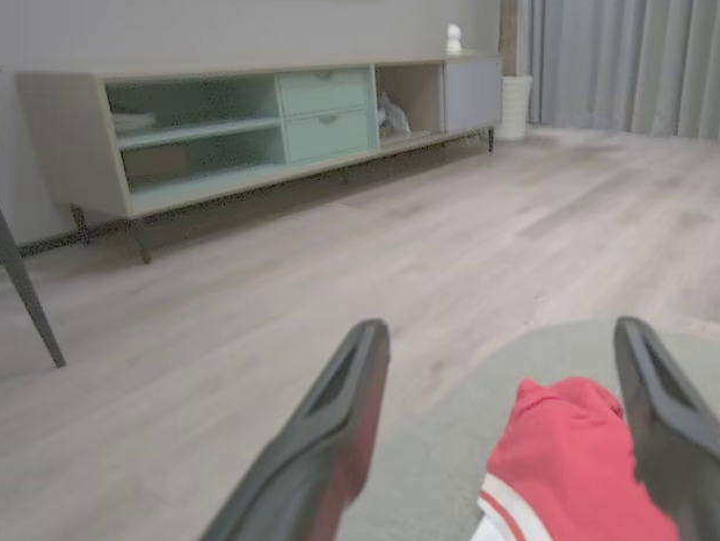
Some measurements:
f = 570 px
<question>What depth would a depth sensor at the camera report for the spot at pixel (561, 439)? Reply in plain English.</question>
<answer>Close to 0.24 m.</answer>
<question>camera to the spot at pixel (332, 247) distance pls
Reply in plain English.</question>
<answer>Maybe 1.79 m.</answer>
<question>For my depth test, please say which of the spot at pixel (242, 255) and the spot at pixel (421, 43) is the farther object. Reply in plain English.</question>
<answer>The farther one is the spot at pixel (421, 43).</answer>
<question>Which one is more distant from the lens: the spot at pixel (65, 434) or the spot at pixel (8, 290)? Reply in plain English.</question>
<answer>The spot at pixel (8, 290) lies farther out.</answer>
<question>I want to know how far the spot at pixel (8, 290) is from the spot at pixel (421, 43). Reply in plain English.</question>
<answer>Somewhere around 2.18 m.</answer>
<question>Where along the depth axis is the spot at pixel (427, 440), counting from the camera? Reply in plain English.</question>
<answer>About 0.35 m from the camera.</answer>
